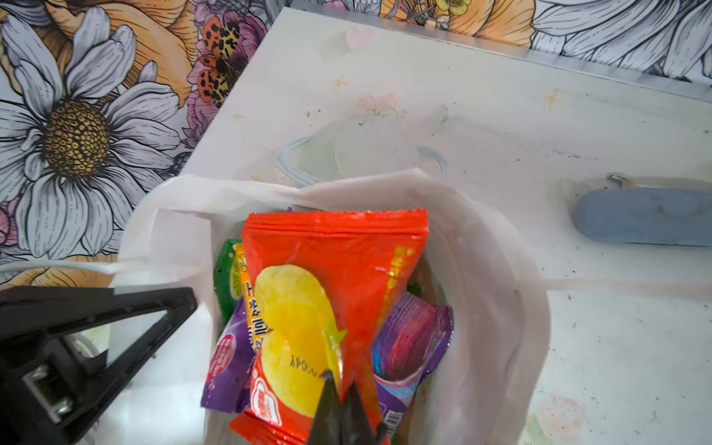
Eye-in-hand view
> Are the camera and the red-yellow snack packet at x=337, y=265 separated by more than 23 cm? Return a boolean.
false
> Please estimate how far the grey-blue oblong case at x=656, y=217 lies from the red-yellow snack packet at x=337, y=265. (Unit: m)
Best guess: 0.409 m.
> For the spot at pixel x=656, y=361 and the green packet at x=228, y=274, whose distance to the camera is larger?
My answer is the spot at pixel x=656, y=361.
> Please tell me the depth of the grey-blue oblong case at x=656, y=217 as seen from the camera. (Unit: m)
Around 0.327 m.
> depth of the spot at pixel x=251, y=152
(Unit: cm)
I'd say 48.5 cm.
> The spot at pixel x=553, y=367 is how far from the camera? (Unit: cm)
The depth is 32.5 cm.
